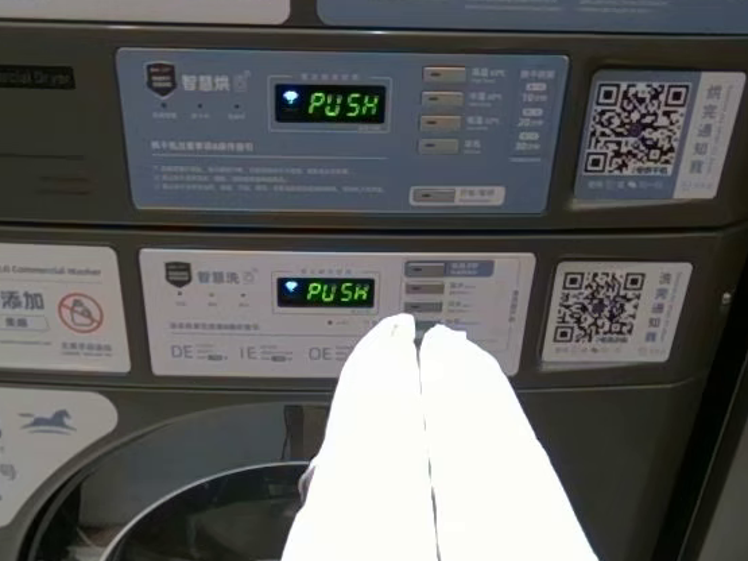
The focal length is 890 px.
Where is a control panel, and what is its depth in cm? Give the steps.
Pixel: (337, 290)
Edges: (146, 312), (525, 317)
Size in pixels = √((525 - 146)² + (317 - 312)²) = 379 px
True size ≈ 27.9 cm
Distance = focal length · true size / size in pixels = 890 · 27.9 / 379 = 65.5 cm
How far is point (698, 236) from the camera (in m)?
0.635
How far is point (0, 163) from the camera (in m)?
0.584
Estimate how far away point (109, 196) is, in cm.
59.6
